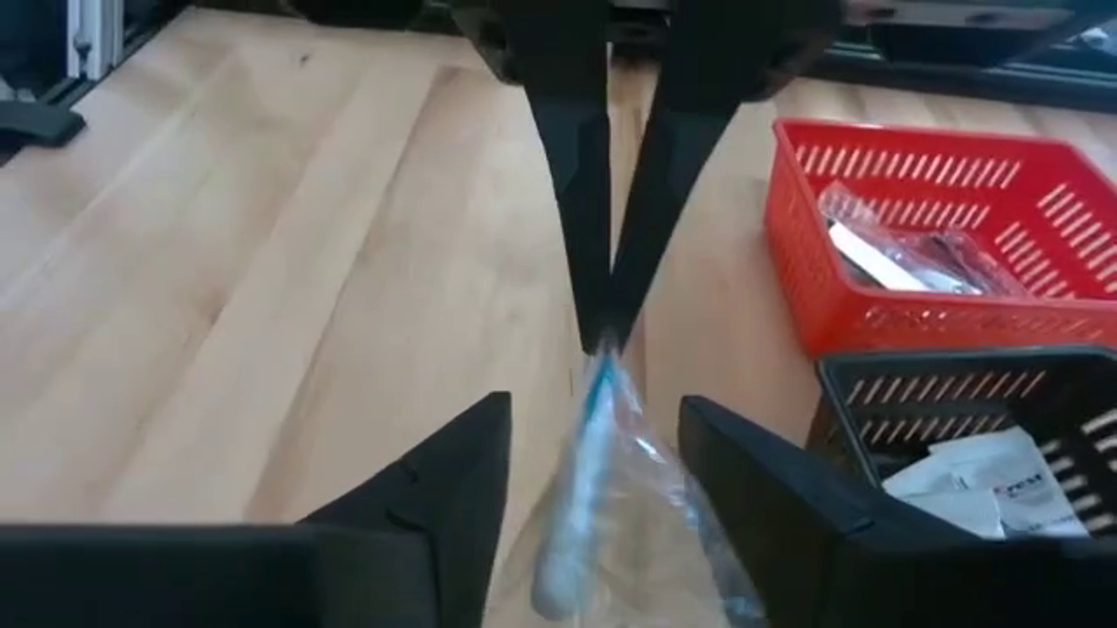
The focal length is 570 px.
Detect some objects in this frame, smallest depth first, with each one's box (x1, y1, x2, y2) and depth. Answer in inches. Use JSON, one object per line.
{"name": "white packet", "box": [901, 488, 1005, 539], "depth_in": 6.3}
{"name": "black plastic basket", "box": [808, 347, 1117, 536], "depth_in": 8.0}
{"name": "white packet", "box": [930, 427, 1087, 536], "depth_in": 8.1}
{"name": "white packet", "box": [883, 455, 960, 497], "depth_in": 8.1}
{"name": "clear plastic package", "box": [819, 183, 1028, 297], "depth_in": 10.4}
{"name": "red plastic basket", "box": [764, 119, 1117, 356], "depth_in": 10.9}

